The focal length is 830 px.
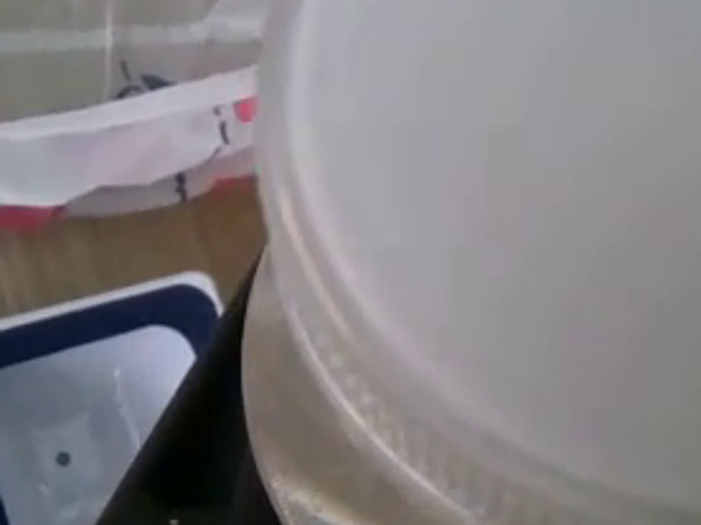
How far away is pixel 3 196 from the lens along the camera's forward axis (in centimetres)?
27.4

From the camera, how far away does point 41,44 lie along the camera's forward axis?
34.7cm

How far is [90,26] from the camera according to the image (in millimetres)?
360

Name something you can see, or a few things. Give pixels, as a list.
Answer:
- clear lidded jar (699, 219)

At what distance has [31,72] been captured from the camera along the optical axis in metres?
0.342

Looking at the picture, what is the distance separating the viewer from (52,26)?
35.1 centimetres
